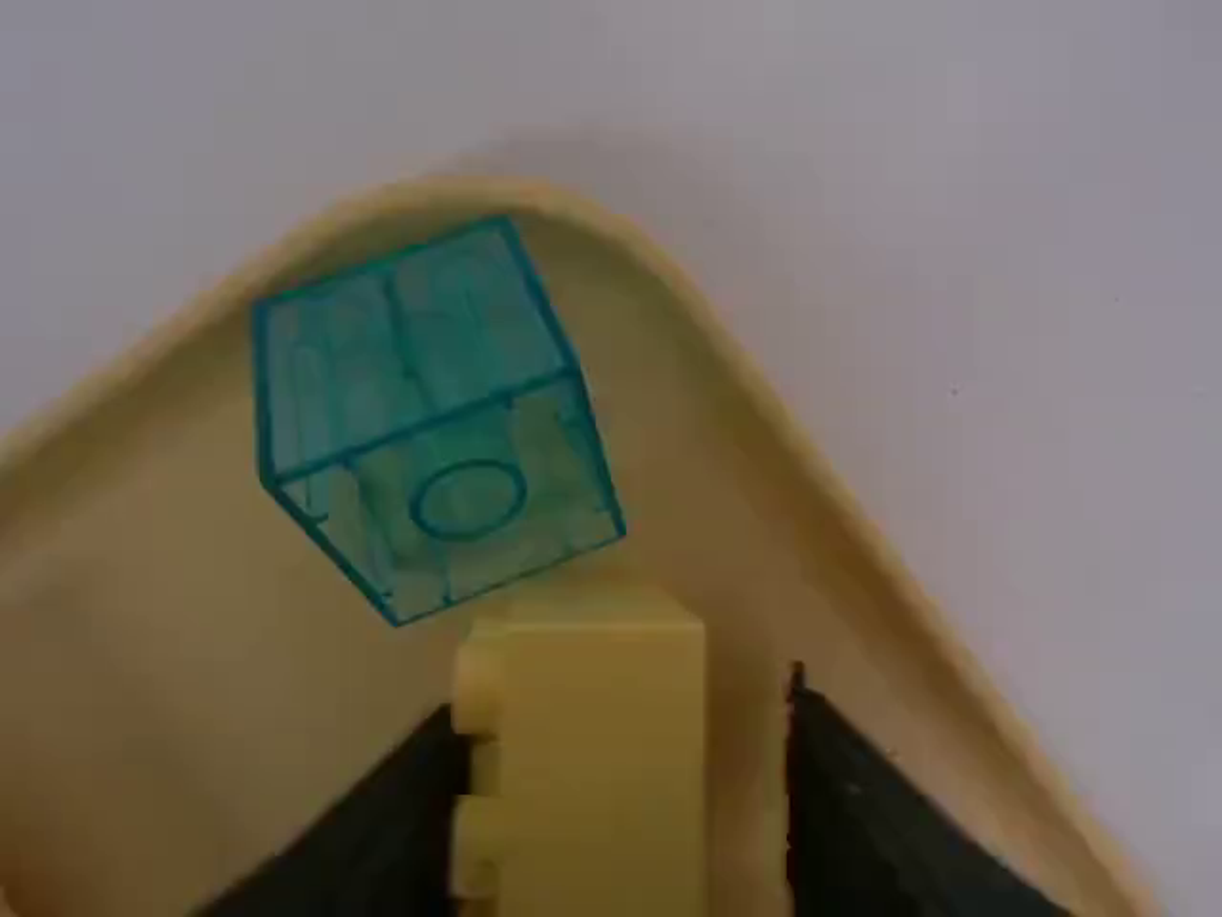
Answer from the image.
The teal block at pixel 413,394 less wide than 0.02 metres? Nope.
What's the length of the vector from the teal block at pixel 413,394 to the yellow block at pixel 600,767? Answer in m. It's about 0.041 metres.
